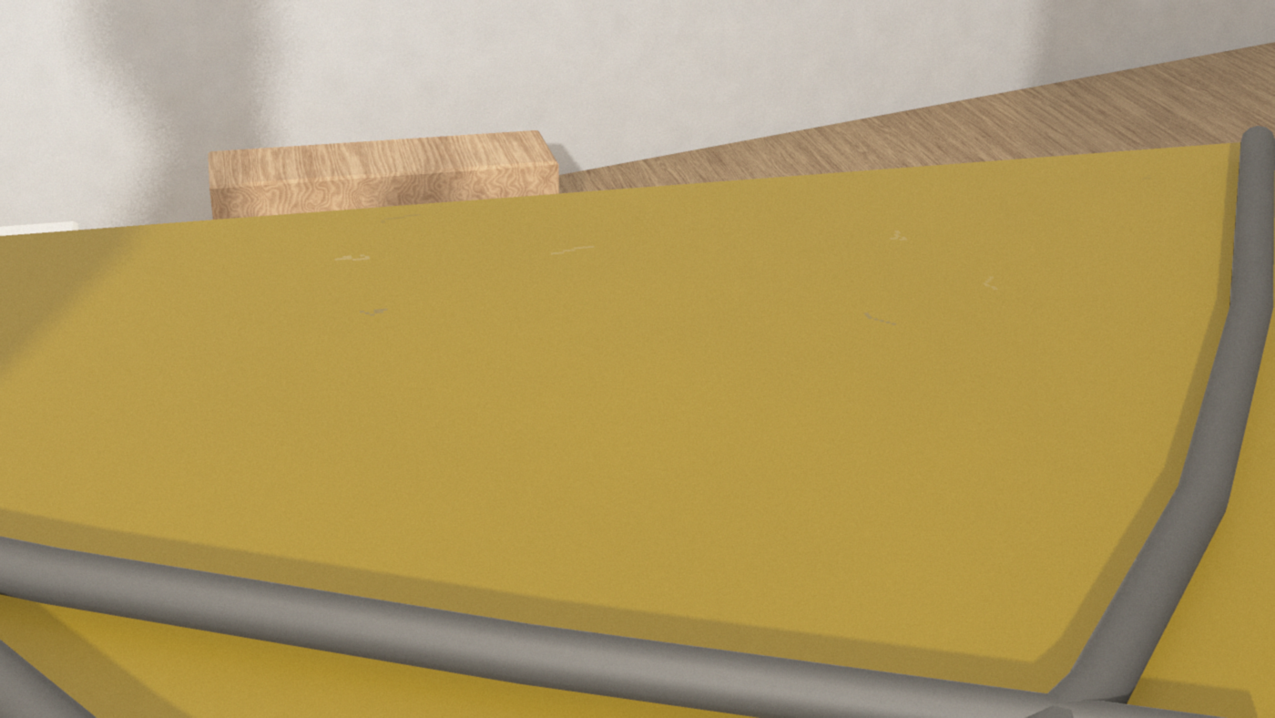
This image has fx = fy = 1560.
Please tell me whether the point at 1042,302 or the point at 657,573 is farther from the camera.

point at 1042,302

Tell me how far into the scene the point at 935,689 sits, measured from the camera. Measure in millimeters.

157

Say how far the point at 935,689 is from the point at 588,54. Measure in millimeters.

2615

